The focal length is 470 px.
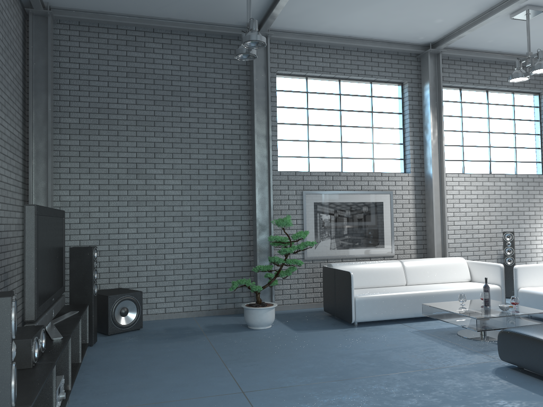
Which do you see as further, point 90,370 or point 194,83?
point 194,83

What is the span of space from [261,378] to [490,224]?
5.57 metres

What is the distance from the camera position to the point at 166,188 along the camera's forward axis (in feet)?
20.9

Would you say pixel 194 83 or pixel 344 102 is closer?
pixel 194 83

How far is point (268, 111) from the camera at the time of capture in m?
6.56

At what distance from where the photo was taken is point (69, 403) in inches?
133

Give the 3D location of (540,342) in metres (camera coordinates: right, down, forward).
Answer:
(2.07, 1.07, 3.62)

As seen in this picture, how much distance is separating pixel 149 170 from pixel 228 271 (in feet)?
5.73

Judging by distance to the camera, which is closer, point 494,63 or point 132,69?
point 132,69

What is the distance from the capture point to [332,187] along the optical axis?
278 inches

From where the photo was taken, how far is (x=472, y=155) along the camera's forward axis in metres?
8.03

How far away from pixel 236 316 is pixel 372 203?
8.76 ft

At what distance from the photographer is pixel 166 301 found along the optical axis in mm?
6301

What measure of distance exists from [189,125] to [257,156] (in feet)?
3.37

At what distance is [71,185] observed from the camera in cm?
603

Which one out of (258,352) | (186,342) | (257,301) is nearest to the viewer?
(258,352)

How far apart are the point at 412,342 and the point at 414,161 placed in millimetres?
3450

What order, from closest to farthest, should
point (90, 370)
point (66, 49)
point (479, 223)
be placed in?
point (90, 370) → point (66, 49) → point (479, 223)

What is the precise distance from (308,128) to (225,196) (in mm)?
1707

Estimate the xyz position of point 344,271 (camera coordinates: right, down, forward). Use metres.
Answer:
(0.89, 0.82, 5.73)

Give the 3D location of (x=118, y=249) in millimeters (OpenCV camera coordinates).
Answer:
(-2003, 608, 6158)

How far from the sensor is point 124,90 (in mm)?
6271

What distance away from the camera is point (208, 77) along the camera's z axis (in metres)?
6.60
